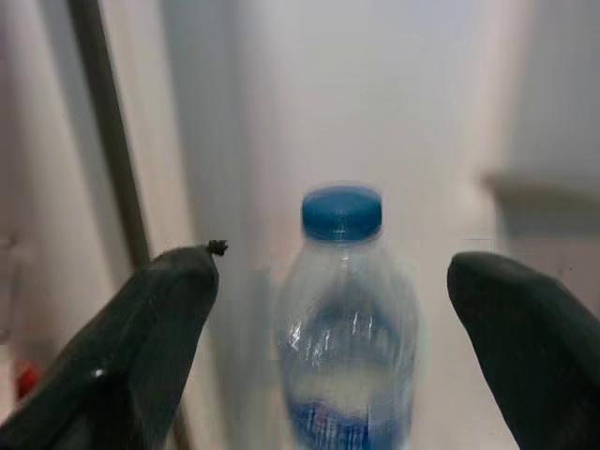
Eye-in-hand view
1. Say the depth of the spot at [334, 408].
6.4 inches
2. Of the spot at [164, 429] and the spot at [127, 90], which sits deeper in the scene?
The spot at [127, 90]
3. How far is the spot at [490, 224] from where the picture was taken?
6.4 inches
